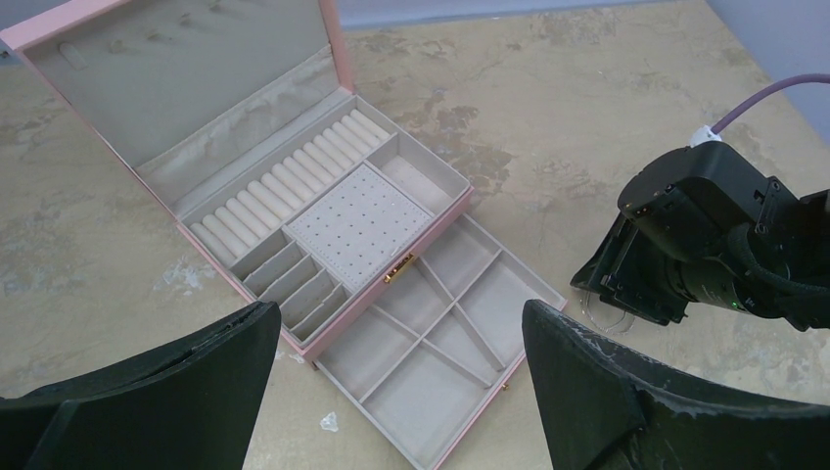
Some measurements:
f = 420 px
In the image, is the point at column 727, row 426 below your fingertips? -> Yes.
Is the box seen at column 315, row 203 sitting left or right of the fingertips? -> It's left for the box seen at column 315, row 203.
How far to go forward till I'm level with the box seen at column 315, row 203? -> It's 8.6 in.
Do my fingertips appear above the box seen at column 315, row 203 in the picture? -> No.
